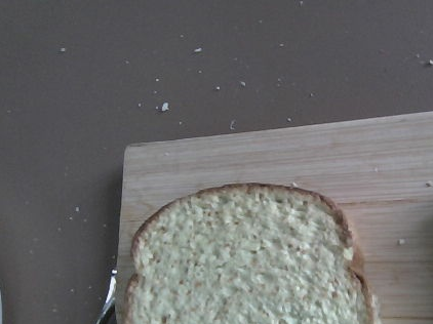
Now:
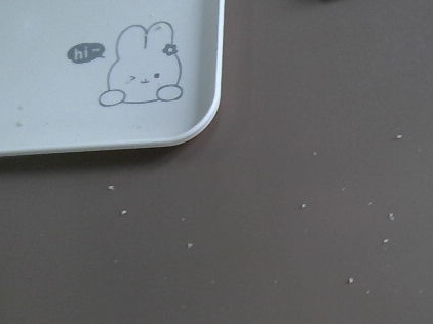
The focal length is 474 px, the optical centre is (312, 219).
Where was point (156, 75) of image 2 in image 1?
out of view
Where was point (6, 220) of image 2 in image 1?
out of view
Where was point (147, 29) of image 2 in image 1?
out of view
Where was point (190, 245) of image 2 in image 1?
out of view
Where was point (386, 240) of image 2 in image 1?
out of view
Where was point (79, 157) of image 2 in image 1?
out of view
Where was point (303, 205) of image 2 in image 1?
out of view
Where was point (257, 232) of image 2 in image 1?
out of view
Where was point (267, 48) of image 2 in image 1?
out of view
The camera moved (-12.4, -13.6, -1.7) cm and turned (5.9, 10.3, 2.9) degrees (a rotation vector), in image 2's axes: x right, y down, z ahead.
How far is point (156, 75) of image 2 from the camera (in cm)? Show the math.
In image 1: out of view, so can't triangulate
Depth by eye ≈ 32.5 cm
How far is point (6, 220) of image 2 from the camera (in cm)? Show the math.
In image 1: out of view, so can't triangulate
Depth by eye ≈ 31.6 cm
